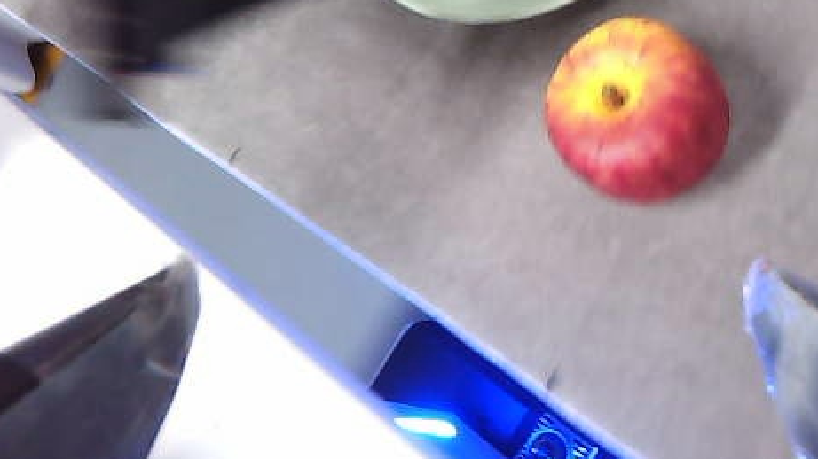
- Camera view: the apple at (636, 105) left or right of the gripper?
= right
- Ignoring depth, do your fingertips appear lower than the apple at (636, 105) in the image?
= yes
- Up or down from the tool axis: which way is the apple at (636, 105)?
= down
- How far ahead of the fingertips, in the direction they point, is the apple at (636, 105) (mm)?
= 166
